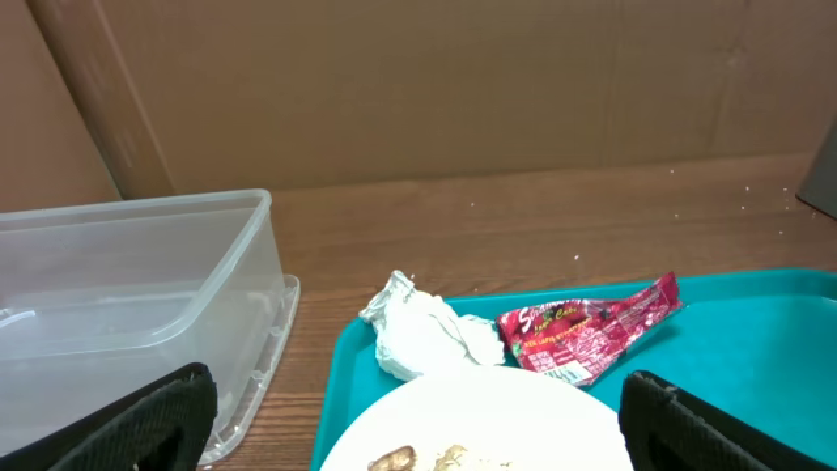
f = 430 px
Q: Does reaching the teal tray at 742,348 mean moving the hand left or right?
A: right
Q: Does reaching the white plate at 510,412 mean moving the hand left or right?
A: right
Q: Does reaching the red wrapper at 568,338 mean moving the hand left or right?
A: right
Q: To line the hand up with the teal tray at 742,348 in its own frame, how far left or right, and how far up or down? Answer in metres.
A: 0.228 right / 0.129 down
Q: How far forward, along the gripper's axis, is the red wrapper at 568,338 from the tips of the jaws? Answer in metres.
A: 0.173
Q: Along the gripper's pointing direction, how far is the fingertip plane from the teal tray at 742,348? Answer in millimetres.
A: 162
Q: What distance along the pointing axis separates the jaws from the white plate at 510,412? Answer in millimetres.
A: 112
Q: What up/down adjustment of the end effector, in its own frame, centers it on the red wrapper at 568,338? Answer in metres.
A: 0.129 down
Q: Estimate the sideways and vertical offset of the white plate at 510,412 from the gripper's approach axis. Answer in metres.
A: 0.055 right / 0.135 down
